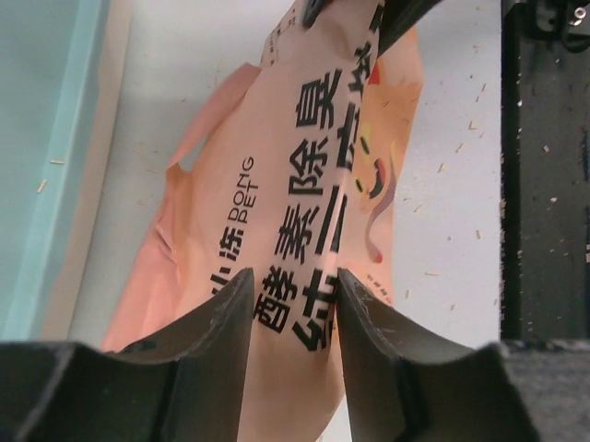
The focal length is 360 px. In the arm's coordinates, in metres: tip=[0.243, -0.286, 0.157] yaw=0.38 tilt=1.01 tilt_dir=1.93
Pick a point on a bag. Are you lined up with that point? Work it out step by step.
Bag: at (288, 191)
Going straight down, the gripper lands at: (293, 266)
Offset right in the picture ~ -0.002 m
Offset up in the picture ~ 0.033 m
Picture right, in the arm's axes = (cos(yaw), sin(yaw)) = (cos(0.38), sin(0.38)) = (0.929, 0.371)
Picture up, in the arm's axes = (-sin(yaw), cos(yaw)) = (-0.371, 0.929)
Move = offset right * picture right + offset up * picture up = -0.002 * (0.929, 0.371) + 0.033 * (-0.371, 0.929) = (-0.014, 0.030) m
Target = tip + move = (0.243, -0.286) + (-0.014, 0.030) = (0.229, -0.256) m
Length of the move = sqrt((-0.014)**2 + 0.030**2) = 0.033 m
Lined up (within 0.02 m)? 0.033 >= 0.02, so no
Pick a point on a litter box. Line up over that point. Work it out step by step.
Litter box: at (62, 46)
Going straight down, the gripper lands at: (293, 266)
Offset right in the picture ~ -0.132 m
Offset up in the picture ~ 0.127 m
Picture right, in the arm's axes = (cos(yaw), sin(yaw)) = (cos(0.38), sin(0.38)) = (0.929, 0.371)
Picture up, in the arm's axes = (-sin(yaw), cos(yaw)) = (-0.371, 0.929)
Move = offset right * picture right + offset up * picture up = -0.132 * (0.929, 0.371) + 0.127 * (-0.371, 0.929) = (-0.170, 0.069) m
Target = tip + move = (0.243, -0.286) + (-0.170, 0.069) = (0.073, -0.217) m
Length of the move = sqrt((-0.170)**2 + 0.069**2) = 0.183 m
Lined up already (within 0.02 m)? 0.183 >= 0.02, so no
